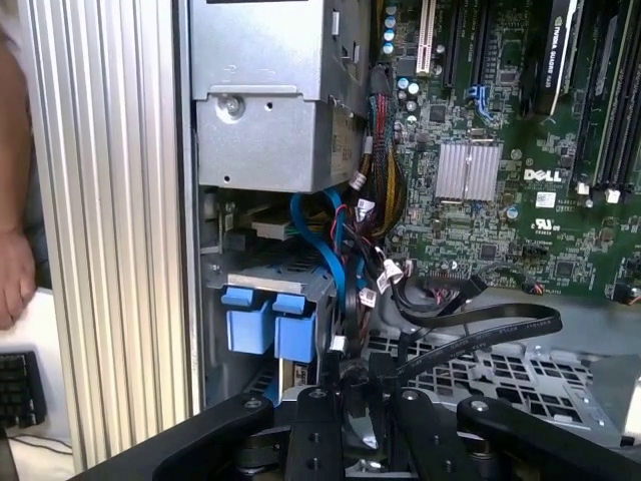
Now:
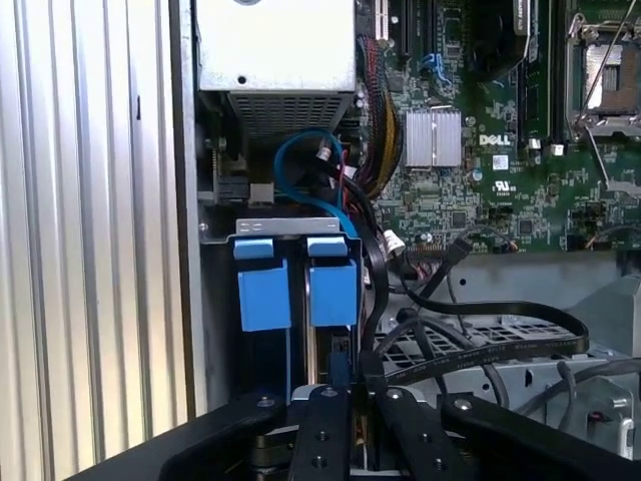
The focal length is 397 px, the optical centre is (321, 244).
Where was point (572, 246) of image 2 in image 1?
[617, 297]
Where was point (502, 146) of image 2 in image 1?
[550, 183]
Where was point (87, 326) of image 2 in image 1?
[177, 289]
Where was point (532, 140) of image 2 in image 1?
[580, 184]
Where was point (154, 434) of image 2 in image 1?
hidden
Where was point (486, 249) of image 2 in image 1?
[514, 284]
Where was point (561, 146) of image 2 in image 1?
[617, 193]
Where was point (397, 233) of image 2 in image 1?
[420, 258]
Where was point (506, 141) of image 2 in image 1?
[556, 178]
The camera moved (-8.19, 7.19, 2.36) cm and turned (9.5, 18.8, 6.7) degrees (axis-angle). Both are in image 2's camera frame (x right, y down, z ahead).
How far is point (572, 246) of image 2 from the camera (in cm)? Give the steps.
Same point in image 1: (617, 297)
Lens distortion: small
Corrected for the turn = (617, 297) rotated by (-9.5, -18.8, -6.7) degrees = (461, 328)
Disparity in x = 461 - 572 = -111 px
Pixels from centre = 461 - 321 = 140 px
Depth = (focal length * move right - pixels from centre * move ahead) / disparity = (397 * (-8.19) - 140 * 2.36) / (-111) = (-3251.43 - 330.4) / (-111) = -3581.83 / (-111) = 32.3 cm
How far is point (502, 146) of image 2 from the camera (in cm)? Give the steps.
Same point in image 1: (550, 183)
Lens distortion: small
Corrected for the turn = (550, 183) rotated by (-9.5, -18.8, -6.7) degrees = (394, 237)
Disparity in x = 394 - 502 = -108 px
Pixels from centre = 394 - 321 = 73 px
Depth = (focal length * move right - pixels from centre * move ahead) / disparity = (397 * (-8.19) - 73 * 2.36) / (-108) = (-3251.43 - 172.28) / (-108) = -3423.71 / (-108) = 31.7 cm
